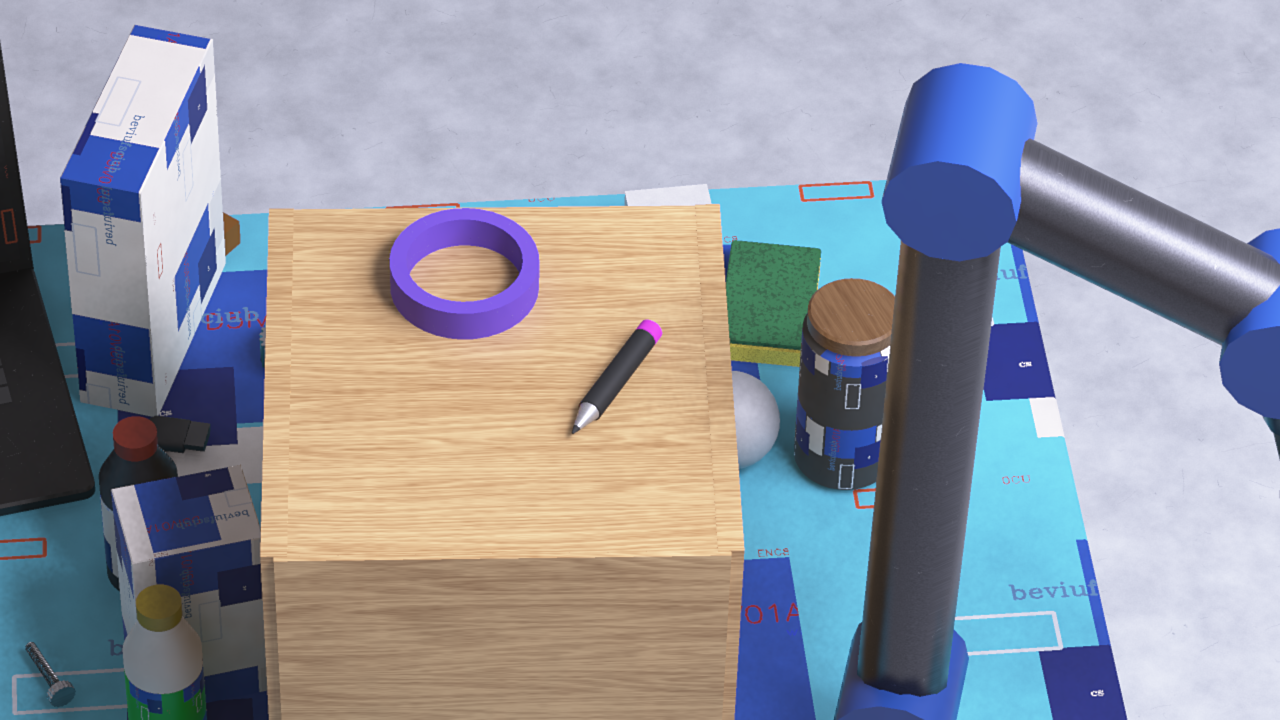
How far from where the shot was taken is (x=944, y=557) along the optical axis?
9.667 ft

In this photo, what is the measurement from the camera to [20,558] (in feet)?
10.766

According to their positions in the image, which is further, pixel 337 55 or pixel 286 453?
pixel 337 55

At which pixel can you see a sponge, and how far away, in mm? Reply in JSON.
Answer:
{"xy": [769, 300], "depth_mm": 3442}

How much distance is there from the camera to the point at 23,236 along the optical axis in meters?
3.452

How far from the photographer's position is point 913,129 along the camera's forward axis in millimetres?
2712

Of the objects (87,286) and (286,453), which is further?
(87,286)

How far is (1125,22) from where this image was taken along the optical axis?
15.095 ft

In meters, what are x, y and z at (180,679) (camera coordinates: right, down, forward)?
(-0.303, 0.211, 3.074)

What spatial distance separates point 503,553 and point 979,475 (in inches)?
22.68

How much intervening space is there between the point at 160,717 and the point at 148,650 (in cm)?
5.9

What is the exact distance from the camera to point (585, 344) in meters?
3.014

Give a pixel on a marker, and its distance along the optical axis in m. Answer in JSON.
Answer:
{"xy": [617, 373], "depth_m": 2.975}

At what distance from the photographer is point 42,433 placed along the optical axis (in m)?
3.349

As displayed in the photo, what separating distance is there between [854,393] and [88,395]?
1.845 ft

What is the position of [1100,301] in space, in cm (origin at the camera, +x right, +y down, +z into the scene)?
(42.8, -5.4, 433.1)

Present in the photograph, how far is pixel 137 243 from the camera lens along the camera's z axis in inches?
128.00

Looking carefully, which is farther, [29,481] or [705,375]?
[29,481]

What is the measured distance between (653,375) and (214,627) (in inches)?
14.58
